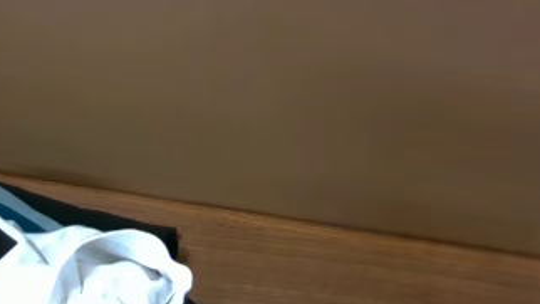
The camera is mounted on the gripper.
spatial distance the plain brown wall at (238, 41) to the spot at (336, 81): 6.7 cm
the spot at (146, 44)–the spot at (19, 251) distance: 15.1 cm
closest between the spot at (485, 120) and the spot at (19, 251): the spot at (19, 251)
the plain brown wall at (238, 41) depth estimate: 34.1 cm
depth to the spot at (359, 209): 47.1 cm
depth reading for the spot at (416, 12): 31.5 cm
